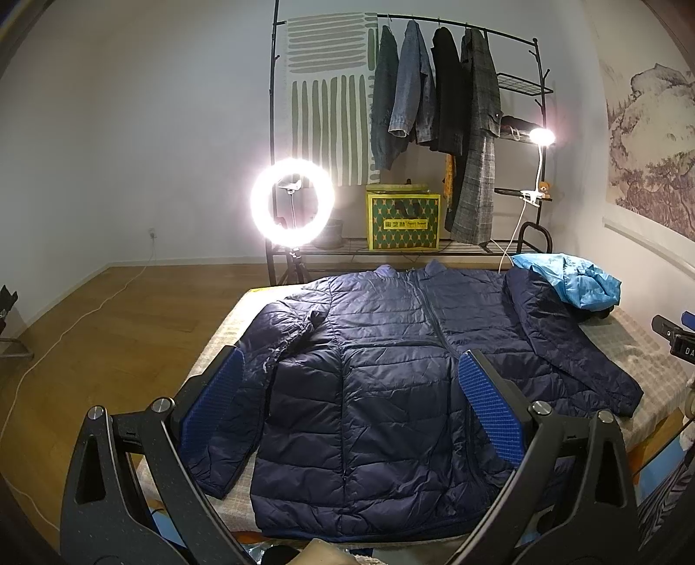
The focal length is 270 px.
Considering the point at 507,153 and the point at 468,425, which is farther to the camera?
the point at 507,153

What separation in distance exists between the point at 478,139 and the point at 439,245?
60.3cm

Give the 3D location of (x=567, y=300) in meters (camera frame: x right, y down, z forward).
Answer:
(0.543, 0.062, 0.506)

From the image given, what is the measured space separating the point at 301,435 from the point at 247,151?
1.668 meters

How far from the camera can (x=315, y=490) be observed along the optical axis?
0.788 ft

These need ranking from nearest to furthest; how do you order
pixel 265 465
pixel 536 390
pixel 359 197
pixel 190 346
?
pixel 265 465 → pixel 536 390 → pixel 190 346 → pixel 359 197

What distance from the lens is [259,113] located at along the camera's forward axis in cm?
140.0

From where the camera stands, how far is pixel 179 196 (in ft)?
5.288

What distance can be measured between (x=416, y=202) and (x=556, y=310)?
815 millimetres

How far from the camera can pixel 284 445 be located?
29.6 centimetres

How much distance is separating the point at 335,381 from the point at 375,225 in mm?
911

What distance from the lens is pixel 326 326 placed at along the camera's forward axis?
0.579m

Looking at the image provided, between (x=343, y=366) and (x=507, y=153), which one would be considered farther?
(x=507, y=153)

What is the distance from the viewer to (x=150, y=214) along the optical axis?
1.662 m

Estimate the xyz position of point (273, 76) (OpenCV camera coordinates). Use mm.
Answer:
(-373, -977, 1005)

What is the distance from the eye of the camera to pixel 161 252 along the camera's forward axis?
1.778 meters

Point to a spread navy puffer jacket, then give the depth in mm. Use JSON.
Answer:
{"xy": [391, 373], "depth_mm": 393}

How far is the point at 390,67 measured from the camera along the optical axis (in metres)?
0.816
